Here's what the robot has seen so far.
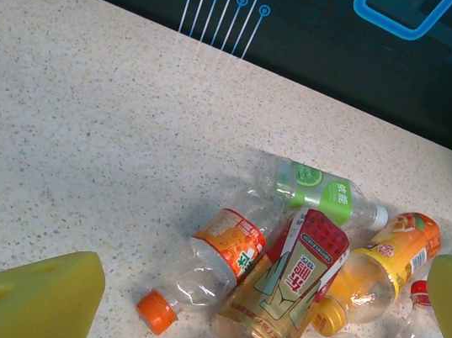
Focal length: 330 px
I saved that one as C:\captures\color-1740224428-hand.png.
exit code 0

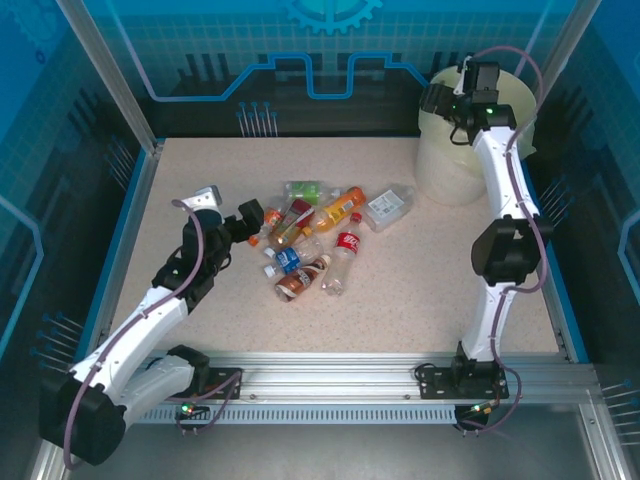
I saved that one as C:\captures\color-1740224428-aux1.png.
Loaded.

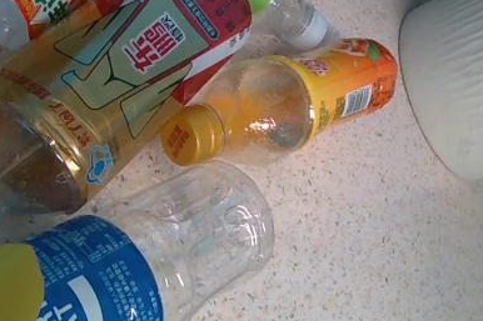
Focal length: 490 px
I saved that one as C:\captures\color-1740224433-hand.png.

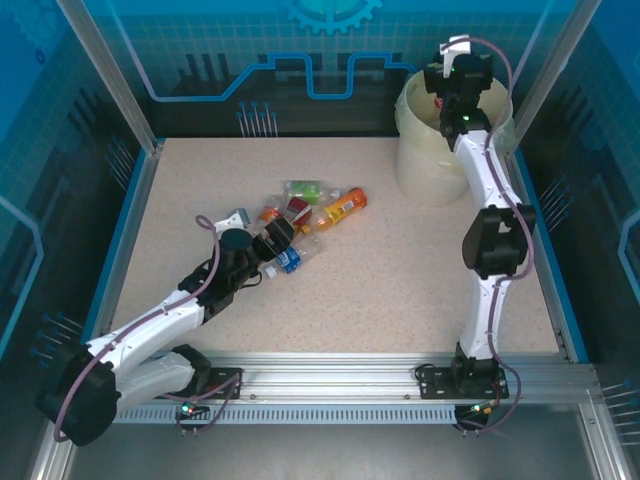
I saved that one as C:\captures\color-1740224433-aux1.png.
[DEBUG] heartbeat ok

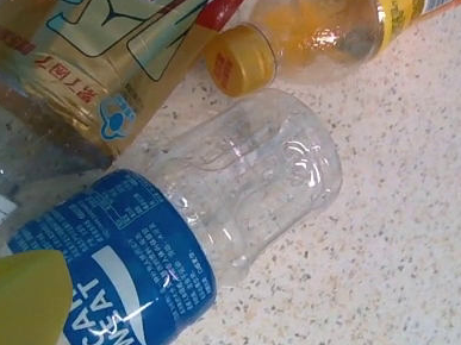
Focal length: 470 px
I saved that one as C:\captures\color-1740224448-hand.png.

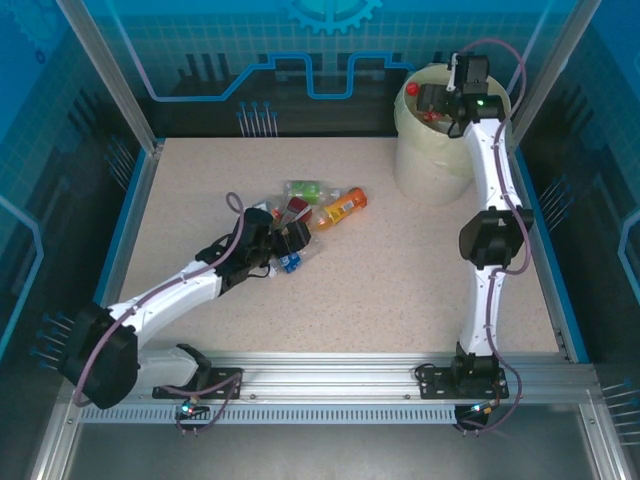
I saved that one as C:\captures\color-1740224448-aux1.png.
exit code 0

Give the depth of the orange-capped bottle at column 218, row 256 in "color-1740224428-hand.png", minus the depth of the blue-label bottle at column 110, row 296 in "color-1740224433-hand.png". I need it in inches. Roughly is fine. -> 4
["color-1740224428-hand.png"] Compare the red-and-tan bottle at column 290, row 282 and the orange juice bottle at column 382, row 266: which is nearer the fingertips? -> red-and-tan bottle
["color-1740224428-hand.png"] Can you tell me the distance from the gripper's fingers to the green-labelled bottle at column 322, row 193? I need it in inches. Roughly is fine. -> 11
